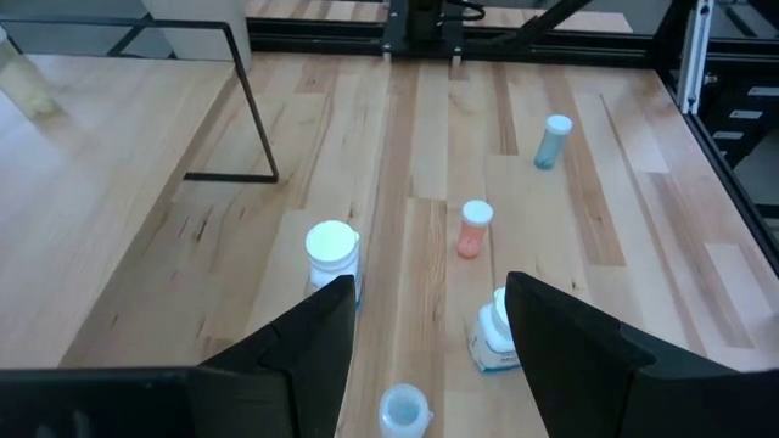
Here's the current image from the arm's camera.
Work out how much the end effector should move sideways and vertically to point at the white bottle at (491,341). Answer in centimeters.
5.9 to the right; 11.9 down
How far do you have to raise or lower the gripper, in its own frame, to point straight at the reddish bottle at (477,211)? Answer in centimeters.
5.3 down
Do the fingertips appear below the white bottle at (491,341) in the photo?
Nope.
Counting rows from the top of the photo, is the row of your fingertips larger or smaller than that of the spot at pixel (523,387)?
Smaller.
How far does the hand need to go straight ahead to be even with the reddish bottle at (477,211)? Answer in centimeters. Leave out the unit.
23.5
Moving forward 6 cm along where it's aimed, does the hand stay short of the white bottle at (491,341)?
Yep.
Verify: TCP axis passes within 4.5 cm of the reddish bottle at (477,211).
Nope.
